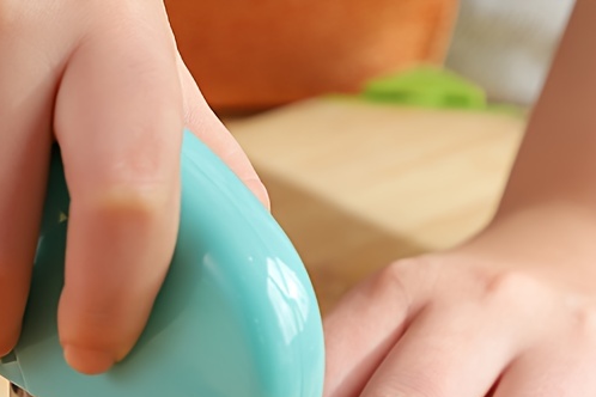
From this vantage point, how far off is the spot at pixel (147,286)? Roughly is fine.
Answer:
32 cm.
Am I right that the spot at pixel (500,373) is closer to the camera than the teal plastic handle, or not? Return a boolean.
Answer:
False
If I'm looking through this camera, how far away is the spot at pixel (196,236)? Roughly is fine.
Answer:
32 cm.
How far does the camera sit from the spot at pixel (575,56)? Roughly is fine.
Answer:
50 cm.
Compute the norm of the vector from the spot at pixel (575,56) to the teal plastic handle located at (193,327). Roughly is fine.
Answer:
20 cm.
